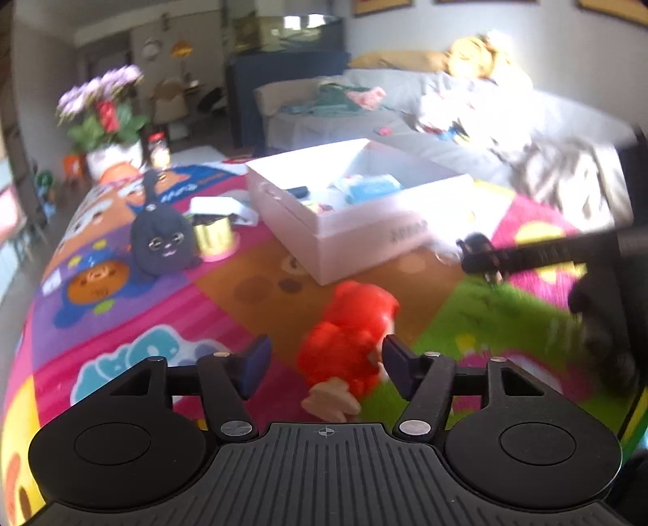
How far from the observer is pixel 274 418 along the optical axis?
0.166 meters

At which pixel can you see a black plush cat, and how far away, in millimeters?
(161, 242), 244 millimeters

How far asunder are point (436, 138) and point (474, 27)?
932 millimetres

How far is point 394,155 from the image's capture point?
389 millimetres

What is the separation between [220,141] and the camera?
293.8cm

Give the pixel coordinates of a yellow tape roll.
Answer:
(213, 237)

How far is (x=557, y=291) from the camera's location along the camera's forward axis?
0.236 meters

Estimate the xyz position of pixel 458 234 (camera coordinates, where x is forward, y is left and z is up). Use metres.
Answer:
(0.325, -0.154, 0.039)

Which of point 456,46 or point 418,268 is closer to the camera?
point 418,268

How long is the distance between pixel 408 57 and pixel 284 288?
1738 mm

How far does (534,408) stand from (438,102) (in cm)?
128.6

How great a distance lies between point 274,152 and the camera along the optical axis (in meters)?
1.906

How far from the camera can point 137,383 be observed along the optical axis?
7.8cm

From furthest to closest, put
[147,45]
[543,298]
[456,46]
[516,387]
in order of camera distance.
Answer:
[147,45] → [456,46] → [543,298] → [516,387]

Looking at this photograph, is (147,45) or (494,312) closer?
(494,312)

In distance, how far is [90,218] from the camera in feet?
1.273

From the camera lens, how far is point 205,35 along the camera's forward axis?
3809mm

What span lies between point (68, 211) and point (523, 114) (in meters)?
3.301

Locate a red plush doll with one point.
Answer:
[348,340]

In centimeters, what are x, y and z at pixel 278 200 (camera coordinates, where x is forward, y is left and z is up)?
(29.0, 4.6, 6.6)
